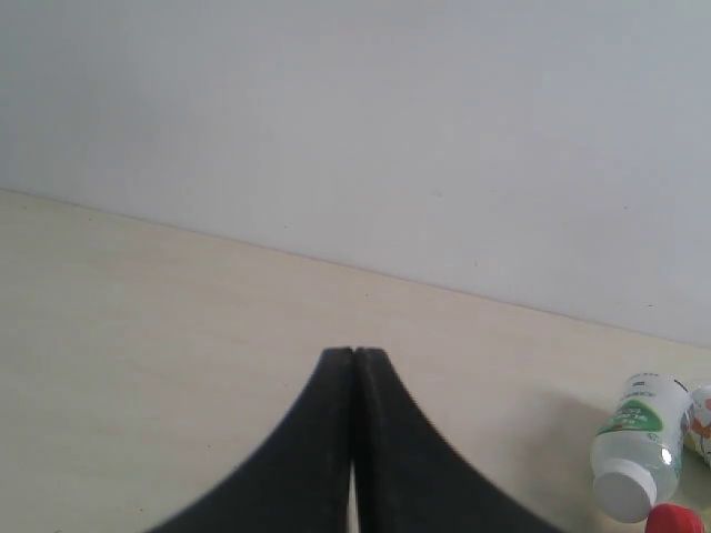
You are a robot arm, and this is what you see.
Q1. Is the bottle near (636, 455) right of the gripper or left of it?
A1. right

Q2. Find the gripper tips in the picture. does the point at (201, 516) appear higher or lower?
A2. lower

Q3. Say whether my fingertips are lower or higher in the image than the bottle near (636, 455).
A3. higher

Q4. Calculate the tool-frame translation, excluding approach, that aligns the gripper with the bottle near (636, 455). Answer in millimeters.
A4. 208 right; 222 down

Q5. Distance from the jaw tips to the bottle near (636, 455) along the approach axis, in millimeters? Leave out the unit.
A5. 229

